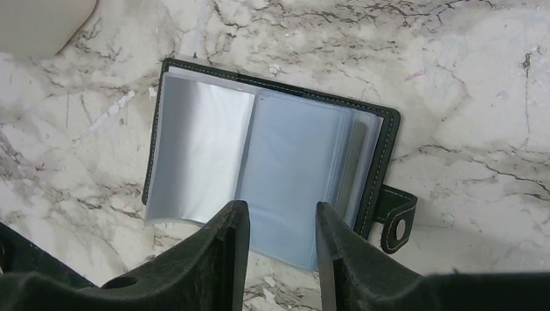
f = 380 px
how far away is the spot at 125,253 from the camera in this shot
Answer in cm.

30.8 centimeters.

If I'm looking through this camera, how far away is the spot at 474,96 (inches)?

7.1 inches.

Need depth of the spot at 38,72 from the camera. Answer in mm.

340 millimeters.

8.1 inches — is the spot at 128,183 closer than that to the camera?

Nope.

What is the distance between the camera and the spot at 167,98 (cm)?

23.5 centimeters.

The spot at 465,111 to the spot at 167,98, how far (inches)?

6.6 inches.

